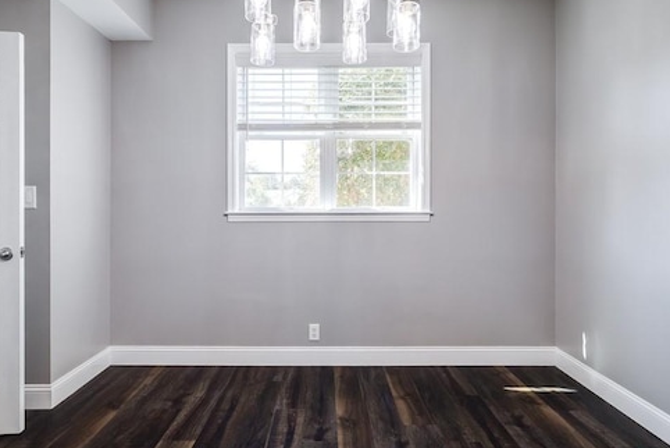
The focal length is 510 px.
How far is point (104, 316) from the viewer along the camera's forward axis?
3.62 meters

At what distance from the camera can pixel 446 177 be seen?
12.4 feet

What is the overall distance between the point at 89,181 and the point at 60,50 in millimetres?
856

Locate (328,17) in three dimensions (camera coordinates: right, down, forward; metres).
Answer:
(-0.05, -1.51, 3.69)

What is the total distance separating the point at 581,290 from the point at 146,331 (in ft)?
10.00

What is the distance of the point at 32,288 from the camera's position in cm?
288

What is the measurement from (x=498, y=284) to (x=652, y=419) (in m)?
1.29

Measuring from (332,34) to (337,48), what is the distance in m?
0.10

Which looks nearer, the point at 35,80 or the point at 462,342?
the point at 35,80

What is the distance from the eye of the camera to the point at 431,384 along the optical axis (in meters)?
3.41

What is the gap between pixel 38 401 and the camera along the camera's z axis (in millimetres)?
2905

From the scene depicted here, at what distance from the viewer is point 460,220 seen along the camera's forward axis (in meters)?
3.79

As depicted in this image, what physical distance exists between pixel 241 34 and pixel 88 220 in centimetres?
171

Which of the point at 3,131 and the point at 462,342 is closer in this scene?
the point at 3,131

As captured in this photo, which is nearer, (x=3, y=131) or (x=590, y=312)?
(x=3, y=131)

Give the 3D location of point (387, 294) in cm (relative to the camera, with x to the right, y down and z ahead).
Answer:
(38, 51, 379)

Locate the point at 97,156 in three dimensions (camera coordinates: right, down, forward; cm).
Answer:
(-167, -47, 348)

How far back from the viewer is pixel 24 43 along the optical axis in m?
2.79

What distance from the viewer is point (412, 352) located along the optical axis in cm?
380

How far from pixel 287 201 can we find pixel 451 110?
1.37 metres

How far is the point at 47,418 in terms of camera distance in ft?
9.14
